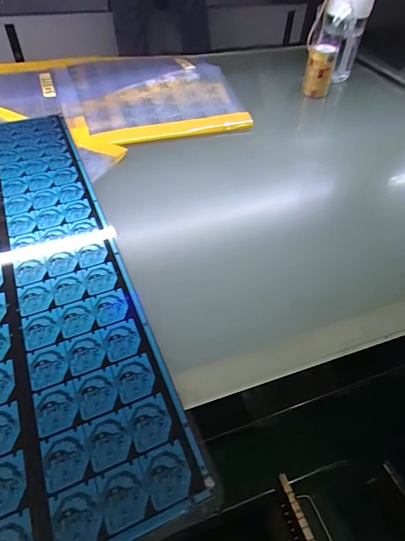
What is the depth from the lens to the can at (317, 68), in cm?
72.5
